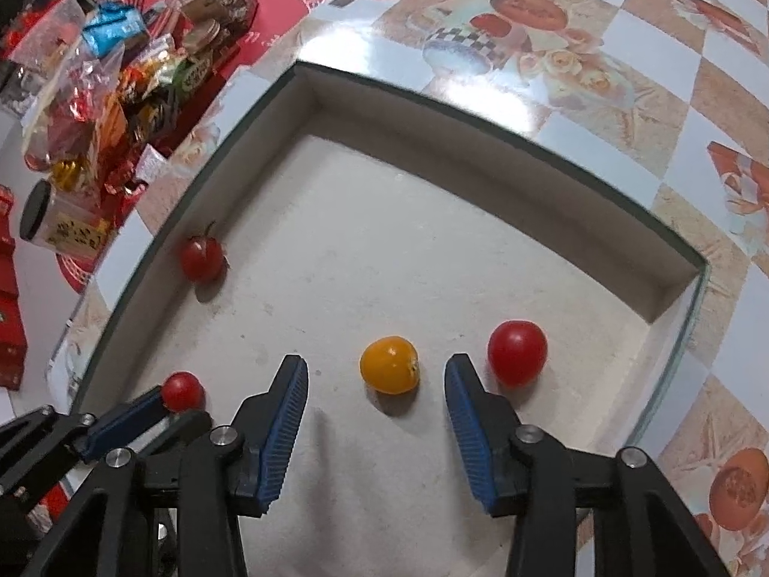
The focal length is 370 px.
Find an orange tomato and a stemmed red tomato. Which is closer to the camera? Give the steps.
Orange tomato: at (390, 363), depth ≈ 12.7 cm
Stemmed red tomato: at (202, 257), depth ≈ 16.5 cm
Compare the depths: 12.7 < 16.5
Closer: orange tomato
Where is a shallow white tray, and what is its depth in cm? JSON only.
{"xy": [504, 246], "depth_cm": 14.7}
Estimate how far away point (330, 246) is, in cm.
16.8
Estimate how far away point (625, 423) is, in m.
0.095
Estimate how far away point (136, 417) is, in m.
0.138
